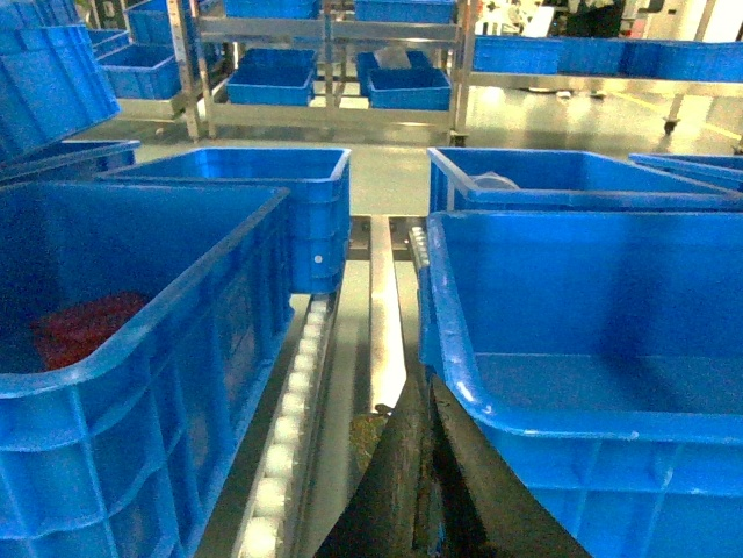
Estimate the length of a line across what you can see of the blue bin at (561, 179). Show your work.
Physical span ≈ 40.1 cm
Endpoints: (431, 180), (689, 179)
Span in the image = √((689 - 431)² + (180 - 179)²) = 258 px
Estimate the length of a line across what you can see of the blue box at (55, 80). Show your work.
Physical span ≈ 19.0 cm
Endpoints: (51, 29), (60, 140)
Span in the image = √((60 - 51)² + (140 - 29)²) = 111 px
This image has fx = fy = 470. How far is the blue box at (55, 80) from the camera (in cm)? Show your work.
Distance from the camera = focal length · physical span / span in the image = 470 · 19.0 / 111 = 80.5 cm
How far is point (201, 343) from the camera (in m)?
0.300
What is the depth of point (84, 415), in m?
0.180
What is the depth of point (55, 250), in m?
0.584
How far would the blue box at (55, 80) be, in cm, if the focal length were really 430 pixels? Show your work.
Distance from the camera = focal length · physical span / span in the image = 430 · 19.0 / 111 = 73.6 cm
